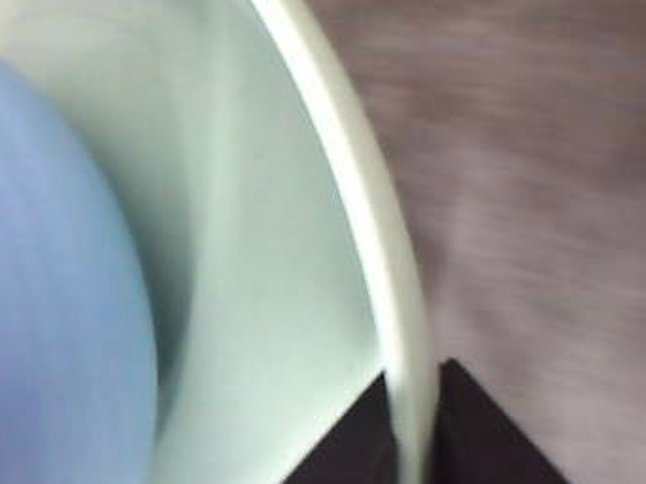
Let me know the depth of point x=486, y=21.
15.3 centimeters.
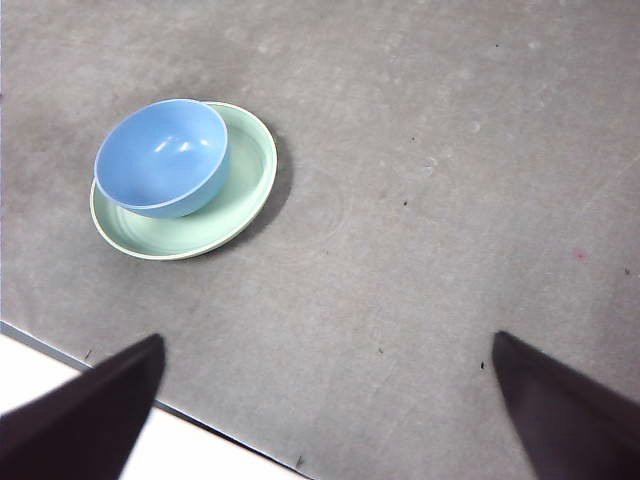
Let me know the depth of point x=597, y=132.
45.2 centimeters.
